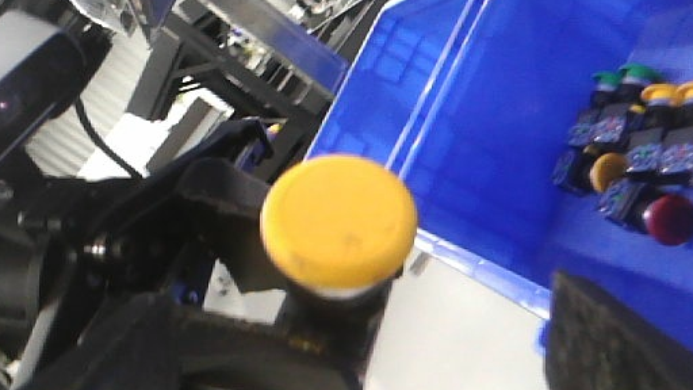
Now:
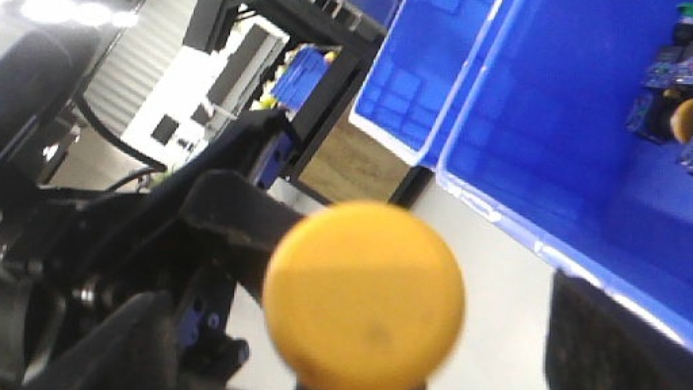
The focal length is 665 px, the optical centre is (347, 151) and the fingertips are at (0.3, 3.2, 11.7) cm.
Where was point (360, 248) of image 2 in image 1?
[336, 181]
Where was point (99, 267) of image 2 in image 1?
[107, 227]
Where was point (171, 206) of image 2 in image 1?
[167, 185]
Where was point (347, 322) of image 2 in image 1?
[327, 230]
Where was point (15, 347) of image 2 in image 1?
[30, 295]
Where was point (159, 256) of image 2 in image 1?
[154, 227]
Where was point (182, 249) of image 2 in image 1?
[172, 227]
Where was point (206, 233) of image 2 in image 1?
[198, 205]
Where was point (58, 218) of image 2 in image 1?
[70, 189]
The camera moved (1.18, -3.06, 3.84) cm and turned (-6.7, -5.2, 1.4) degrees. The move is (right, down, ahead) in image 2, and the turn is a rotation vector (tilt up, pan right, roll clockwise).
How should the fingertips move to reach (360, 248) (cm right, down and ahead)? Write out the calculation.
Match in image 1: (336, 181)
Lens distortion: small
With the camera's turn undone = (336, 181) rotated by (6.7, 5.2, -1.4) degrees = (396, 103)
Parallax in y = 103 - 248 = -145 px
Pixels from centre = 103 - 151 = -48 px
Depth = (focal length × move down - pixels from centre × move ahead) / parallax = (665 × (-3.06) - (-48) × 3.84) / (-145) = (-2034.9 - (-184.32)) / (-145) = -1850.58 / (-145) = 12.8 cm
Right of the camera = (x - centre x) × depth / focal length = (360 - 347) × 12.8 / 665 = 0.3 cm
Down from the camera = (y - centre y) × depth / focal length = (248 - 151) × 12.8 / 665 = 1.9 cm
Offset = (right, down, depth) - fingertips = (0.3, 1.9, 12.8) - (0.3, 3.2, 11.7) = (0.0, -1.3, 1.1) cm
Between the fingers? no
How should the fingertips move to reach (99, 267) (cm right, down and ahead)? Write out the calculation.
Match in image 1: (107, 227)
Lens distortion: small
With the camera's turn undone = (107, 227) rotated by (6.7, 5.2, -1.4) degrees = (176, 153)
Parallax in y = 153 - 267 = -114 px
Pixels from centre = 153 - 151 = 2 px
Depth = (focal length × move down - pixels from centre × move ahead) / parallax = (665 × (-3.06) - 2 × 3.84) / (-114) = (-2034.9 - 7.68) / (-114) = -2042.58 / (-114) = 17.9 cm
Right of the camera = (x - centre x) × depth / focal length = (99 - 347) × 17.9 / 665 = -6.7 cm
Down from the camera = (y - centre y) × depth / focal length = (267 - 151) × 17.9 / 665 = 3.1 cm
Offset = (right, down, depth) - fingertips = (-6.7, 3.1, 17.9) - (0.3, 3.2, 11.7) = (-7.0, -0.1, 6.2) cm
Between the fingers? no
